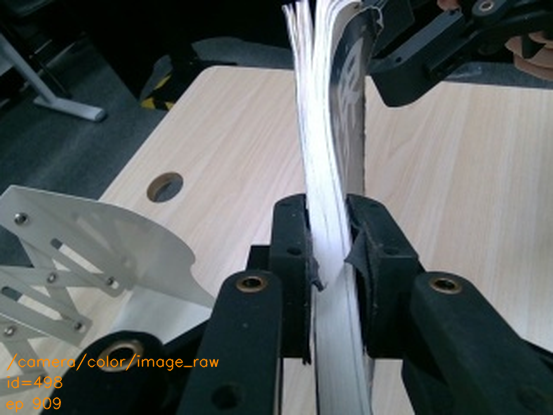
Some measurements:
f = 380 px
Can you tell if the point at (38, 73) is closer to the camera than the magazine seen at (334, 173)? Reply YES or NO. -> NO
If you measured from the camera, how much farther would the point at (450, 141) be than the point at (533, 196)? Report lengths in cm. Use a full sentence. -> The point at (450, 141) is more remote from the camera than the point at (533, 196) by 6.3 cm.
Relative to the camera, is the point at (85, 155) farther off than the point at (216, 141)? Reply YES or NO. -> YES
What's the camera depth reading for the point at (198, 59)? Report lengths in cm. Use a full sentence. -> The estimated depth of the point at (198, 59) from the camera is 166.8 cm.
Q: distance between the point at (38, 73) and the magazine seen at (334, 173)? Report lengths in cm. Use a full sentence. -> The distance separating the point at (38, 73) and the magazine seen at (334, 173) is roughly 225.8 cm.
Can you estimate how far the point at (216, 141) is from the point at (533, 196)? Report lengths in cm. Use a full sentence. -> The point at (533, 196) and the point at (216, 141) are 37.5 cm apart.
